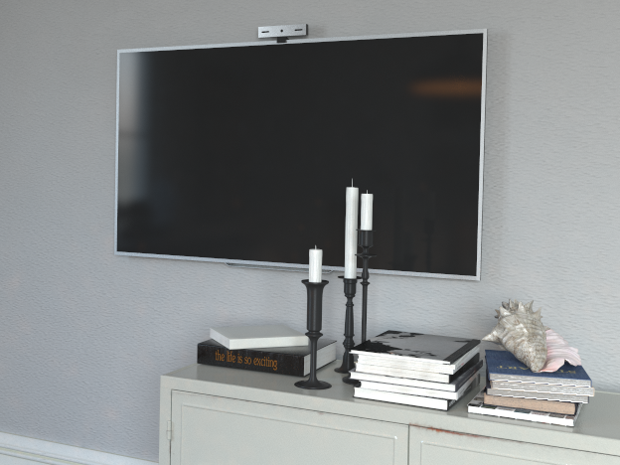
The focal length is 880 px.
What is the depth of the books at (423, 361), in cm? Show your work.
Edges: (351, 353), (480, 348)
Physical size ≈ 27.6 cm
Apparent size = sqrt((480 - 351)^2 + (353 - 348)^2) = 129 px
Distance = focal length * physical size / apparent size = 880 * 27.6 / 129 = 188.3 cm
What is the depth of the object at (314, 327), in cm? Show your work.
Edges: (312, 248), (312, 389)
Physical size ≈ 30.8 cm
Apparent size = 389 - 248 = 141 px
Distance = focal length * physical size / apparent size = 880 * 30.8 / 141 = 192.2 cm
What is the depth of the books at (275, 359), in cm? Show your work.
Edges: (197, 359), (336, 357)
Physical size ≈ 34.0 cm
Apparent size = sqrt((336 - 197)^2 + (359 - 357)^2) = 139 px
Distance = focal length * physical size / apparent size = 880 * 34.0 / 139 = 215.3 cm
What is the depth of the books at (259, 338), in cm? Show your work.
Edges: (212, 339), (306, 334)
Physical size ≈ 23.0 cm
Apparent size = sqrt((306 - 212)^2 + (339 - 334)^2) = 94 px
Distance = focal length * physical size / apparent size = 880 * 23.0 / 94 = 215.3 cm
